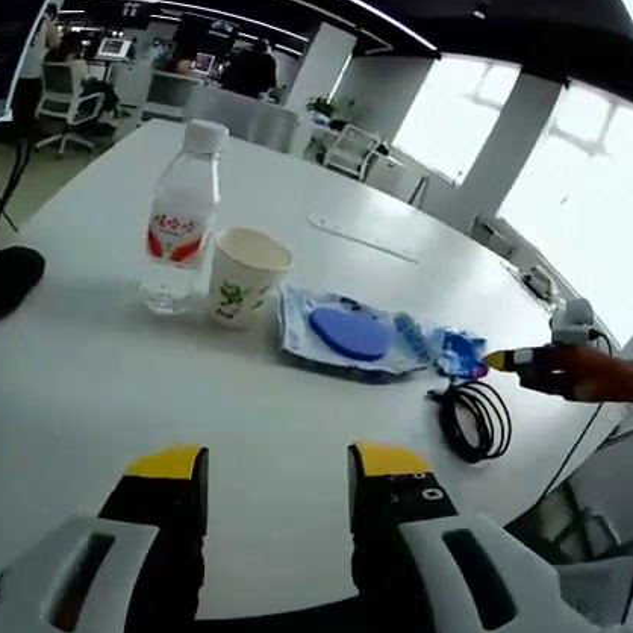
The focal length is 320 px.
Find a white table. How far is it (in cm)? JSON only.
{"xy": [59, 386], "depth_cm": 19.4}
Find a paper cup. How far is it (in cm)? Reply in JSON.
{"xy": [249, 276], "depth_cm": 26.8}
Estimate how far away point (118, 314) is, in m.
0.271
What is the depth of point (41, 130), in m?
2.039
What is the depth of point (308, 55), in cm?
441.4
